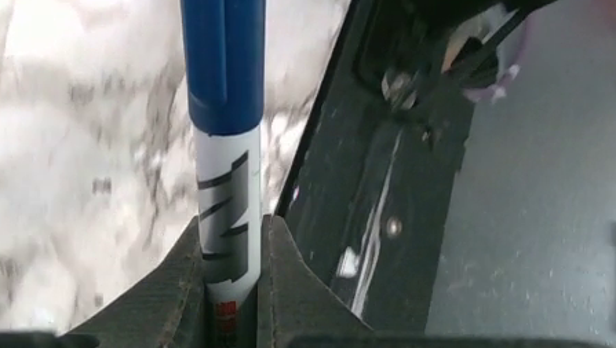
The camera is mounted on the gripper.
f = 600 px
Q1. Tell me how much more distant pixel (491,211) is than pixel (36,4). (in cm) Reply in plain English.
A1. Estimated 18.0cm.

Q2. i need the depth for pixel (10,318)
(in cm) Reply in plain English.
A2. It's roughly 24.4cm from the lens.

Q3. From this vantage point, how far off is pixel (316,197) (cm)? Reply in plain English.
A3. Maybe 35.9cm.

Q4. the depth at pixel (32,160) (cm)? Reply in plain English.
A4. About 26.2cm from the camera.

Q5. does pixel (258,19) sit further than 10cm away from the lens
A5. No.

